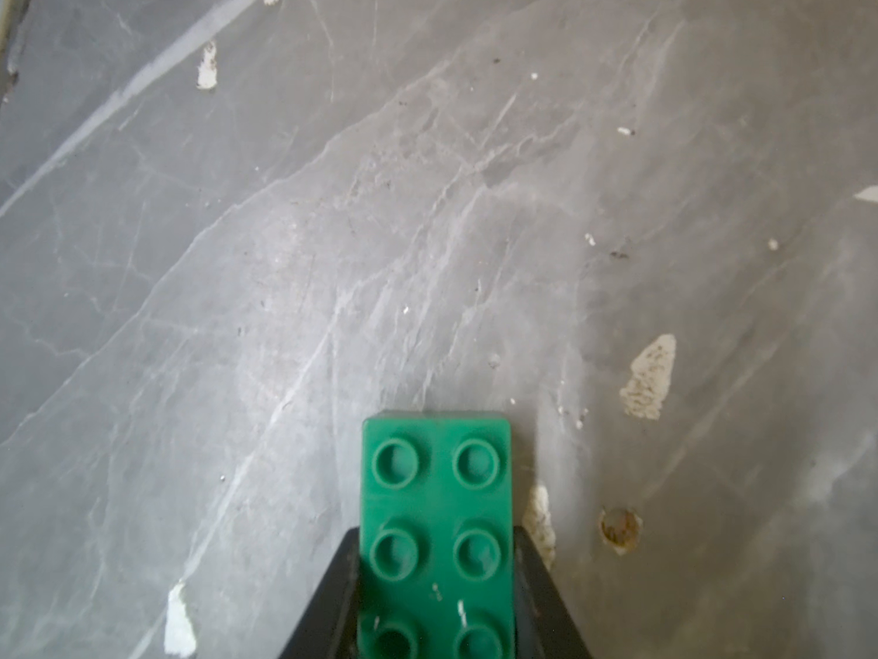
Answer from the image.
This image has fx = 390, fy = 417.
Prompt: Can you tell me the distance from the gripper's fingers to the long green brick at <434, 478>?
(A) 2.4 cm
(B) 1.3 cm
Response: A

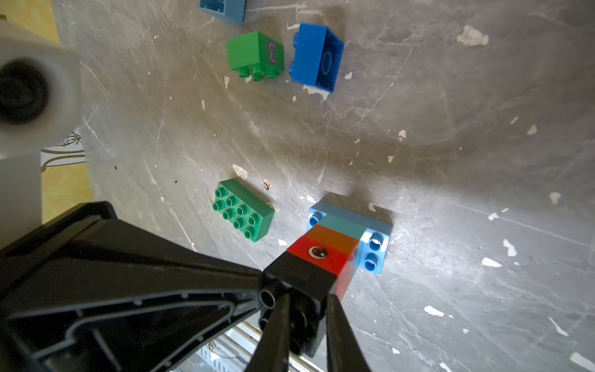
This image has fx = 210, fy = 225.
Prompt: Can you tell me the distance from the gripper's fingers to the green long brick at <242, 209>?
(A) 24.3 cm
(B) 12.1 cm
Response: B

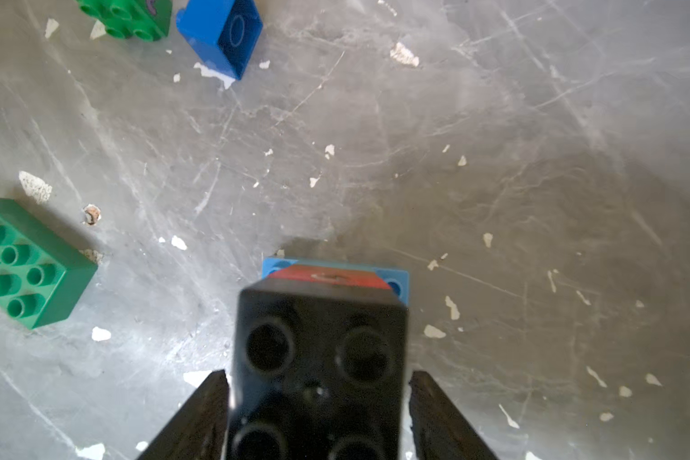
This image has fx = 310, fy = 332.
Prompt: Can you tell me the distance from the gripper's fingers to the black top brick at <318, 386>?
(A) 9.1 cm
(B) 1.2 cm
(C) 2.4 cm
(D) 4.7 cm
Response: C

